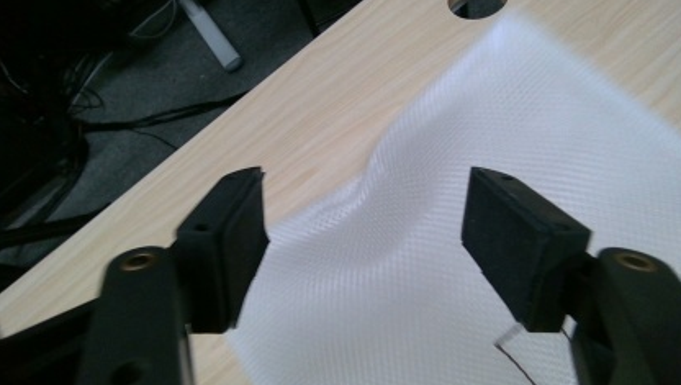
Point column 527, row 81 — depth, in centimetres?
26.6
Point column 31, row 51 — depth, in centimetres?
133.1
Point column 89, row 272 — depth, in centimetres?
32.0
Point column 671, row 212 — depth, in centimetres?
20.9
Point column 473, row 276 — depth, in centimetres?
22.9
